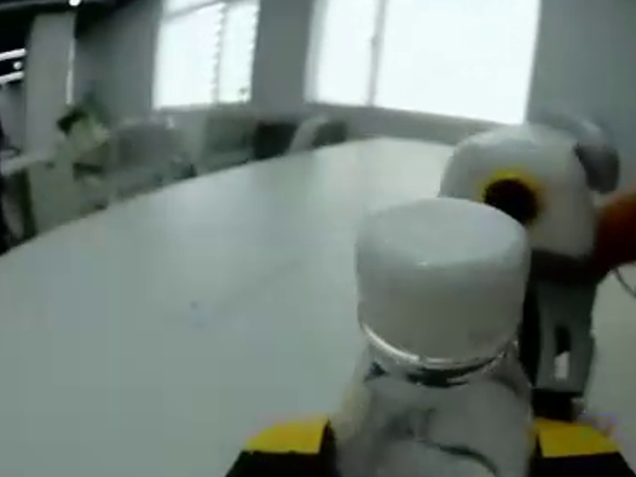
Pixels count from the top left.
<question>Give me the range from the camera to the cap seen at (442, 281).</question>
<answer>2.2 in.</answer>
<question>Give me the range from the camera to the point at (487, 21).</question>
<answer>81.1 in.</answer>
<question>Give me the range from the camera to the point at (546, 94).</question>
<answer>77.7 in.</answer>
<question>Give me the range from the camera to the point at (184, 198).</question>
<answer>35.6 in.</answer>
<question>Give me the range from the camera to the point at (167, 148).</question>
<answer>94.5 in.</answer>
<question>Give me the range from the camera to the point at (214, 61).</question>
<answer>136.3 in.</answer>
